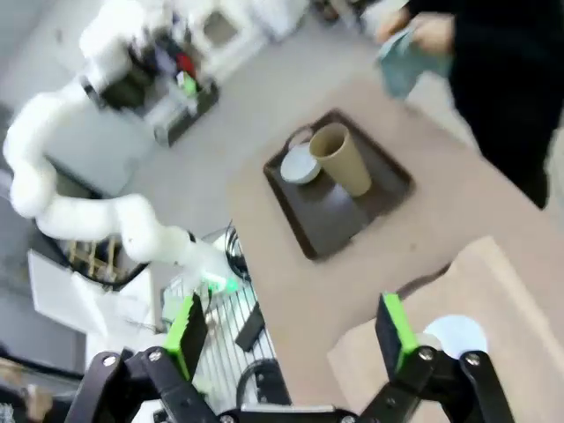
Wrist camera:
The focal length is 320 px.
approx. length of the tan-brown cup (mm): 167
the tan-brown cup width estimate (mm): 78
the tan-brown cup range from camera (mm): 583
